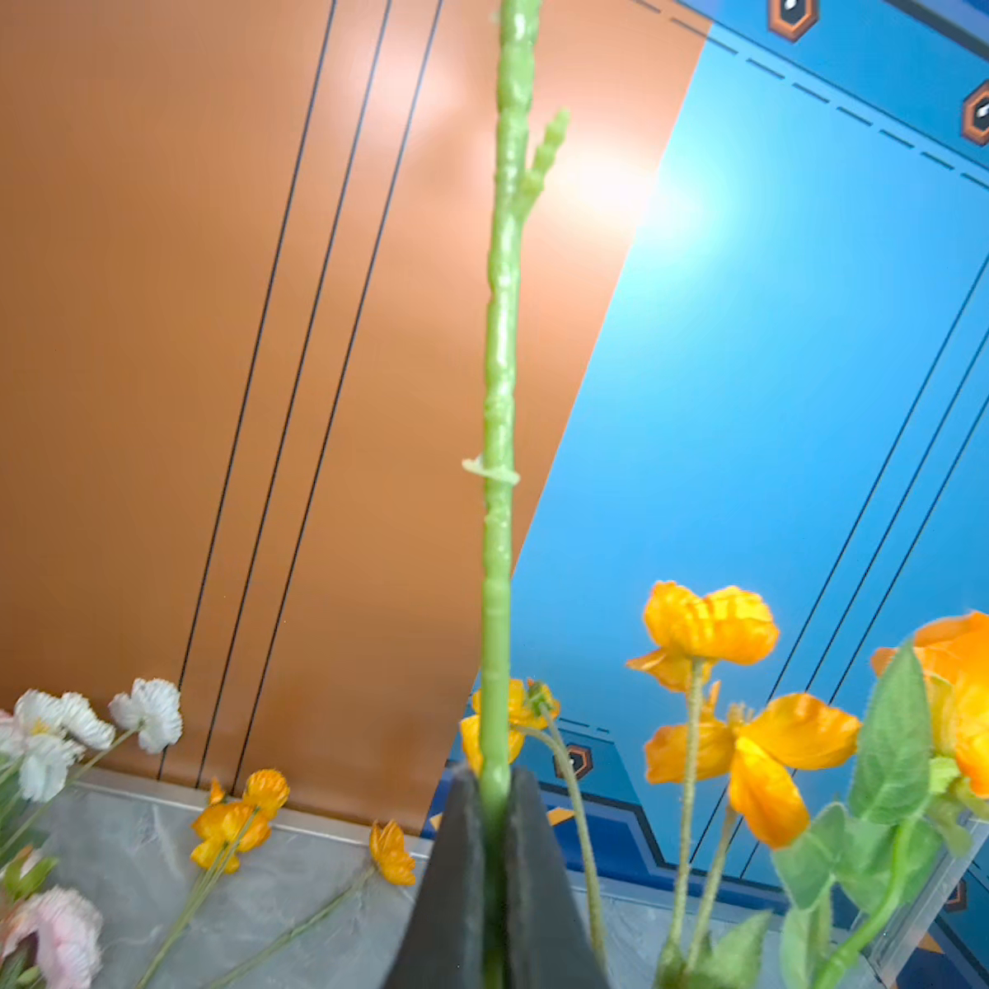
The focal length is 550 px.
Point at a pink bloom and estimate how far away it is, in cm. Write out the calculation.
Pixel: (55, 915)
Edges: (5, 920), (100, 953)
Span in pixels = √((100 - 5)² + (953 - 920)²) = 101 px
Physical span ≈ 6.4 cm
Distance = focal length · physical span / span in pixels = 550 · 6.4 / 101 = 34.9 cm
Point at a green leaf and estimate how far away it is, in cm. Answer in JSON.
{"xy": [890, 785], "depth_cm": 19.0}
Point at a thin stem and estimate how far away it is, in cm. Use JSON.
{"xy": [368, 870], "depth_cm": 52.9}
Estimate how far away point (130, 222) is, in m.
0.433
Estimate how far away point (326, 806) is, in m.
0.591
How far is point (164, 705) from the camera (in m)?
0.526
